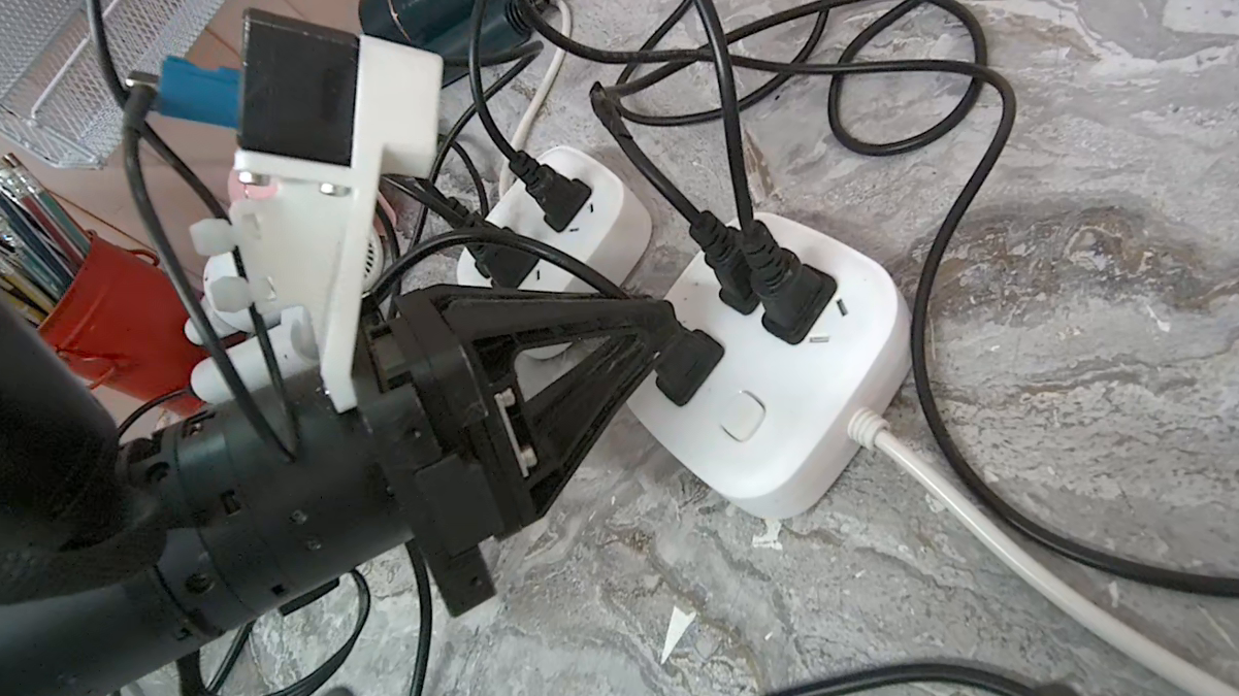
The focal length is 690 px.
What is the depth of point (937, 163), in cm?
29.6
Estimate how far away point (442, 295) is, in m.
0.208
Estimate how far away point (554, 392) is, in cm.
22.3
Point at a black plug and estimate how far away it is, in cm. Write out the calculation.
Position in the image: (792, 288)
Edges: (746, 261), (817, 318)
Apparent size = sqrt((817 - 746)^2 + (318 - 261)^2) = 91 px
Real size ≈ 3.2 cm
Distance from the camera = focal length * real size / apparent size = 690 * 3.2 / 91 = 24.3 cm
